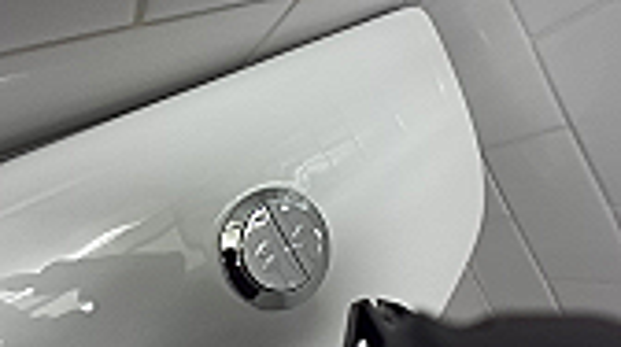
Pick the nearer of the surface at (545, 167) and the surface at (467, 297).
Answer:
the surface at (545, 167)
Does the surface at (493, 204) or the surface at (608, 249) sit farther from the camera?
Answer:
the surface at (493, 204)
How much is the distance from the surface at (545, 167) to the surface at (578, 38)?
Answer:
11.2 centimeters
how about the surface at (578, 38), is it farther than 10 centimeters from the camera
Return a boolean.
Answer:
true
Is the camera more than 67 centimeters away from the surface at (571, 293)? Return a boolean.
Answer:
false
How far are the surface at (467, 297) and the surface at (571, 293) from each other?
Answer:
12.6 centimeters
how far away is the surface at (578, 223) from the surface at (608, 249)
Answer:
3.1 centimeters
